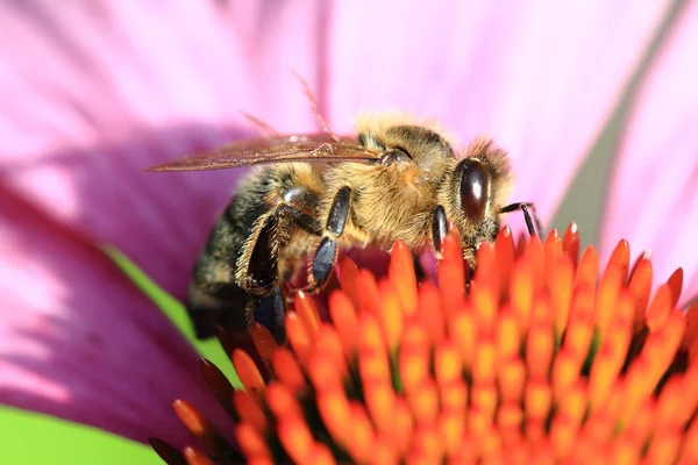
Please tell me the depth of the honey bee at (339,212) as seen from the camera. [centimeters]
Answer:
Around 5.5 cm.
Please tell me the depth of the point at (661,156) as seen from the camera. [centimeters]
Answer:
Around 7.0 cm.
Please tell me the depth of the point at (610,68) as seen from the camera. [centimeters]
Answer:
Around 7.1 cm.
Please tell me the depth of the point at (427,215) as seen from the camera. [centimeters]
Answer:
Around 5.6 cm.
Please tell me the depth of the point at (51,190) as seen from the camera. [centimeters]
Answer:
Around 6.6 cm.
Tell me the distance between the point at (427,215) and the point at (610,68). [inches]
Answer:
~0.8 in
